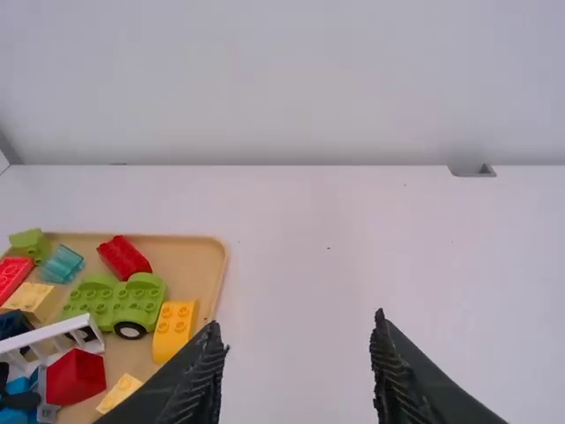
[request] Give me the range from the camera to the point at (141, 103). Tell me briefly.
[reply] I'd estimate 52.2 cm.
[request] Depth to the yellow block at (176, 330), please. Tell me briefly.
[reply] Approximately 31.0 cm.
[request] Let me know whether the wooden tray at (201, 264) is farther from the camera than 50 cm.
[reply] No
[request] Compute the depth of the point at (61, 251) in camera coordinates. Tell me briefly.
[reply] I'd say 38.6 cm.
